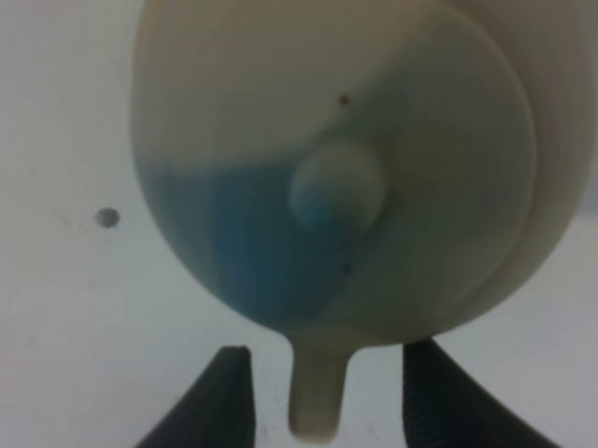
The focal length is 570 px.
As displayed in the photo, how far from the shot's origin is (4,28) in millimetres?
152

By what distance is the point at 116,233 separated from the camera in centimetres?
17.1

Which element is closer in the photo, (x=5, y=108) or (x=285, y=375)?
(x=5, y=108)

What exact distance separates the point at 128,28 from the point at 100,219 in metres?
0.056

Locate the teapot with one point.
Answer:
(327,187)

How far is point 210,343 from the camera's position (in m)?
0.182

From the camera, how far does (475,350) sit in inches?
6.88

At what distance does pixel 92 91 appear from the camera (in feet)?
0.511

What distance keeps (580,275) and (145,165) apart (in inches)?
4.97

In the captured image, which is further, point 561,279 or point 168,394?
point 168,394

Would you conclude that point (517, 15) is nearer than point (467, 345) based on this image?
Yes

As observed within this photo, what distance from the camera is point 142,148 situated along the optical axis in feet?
0.513

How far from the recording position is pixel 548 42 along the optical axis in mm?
141

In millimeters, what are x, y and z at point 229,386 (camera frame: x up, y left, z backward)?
(-27, 12, -97)

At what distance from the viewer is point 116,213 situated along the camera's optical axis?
6.62 inches

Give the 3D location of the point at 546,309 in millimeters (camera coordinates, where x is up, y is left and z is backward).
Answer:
(-24, -71, -168)

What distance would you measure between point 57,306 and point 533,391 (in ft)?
0.496

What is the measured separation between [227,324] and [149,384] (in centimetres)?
3.7
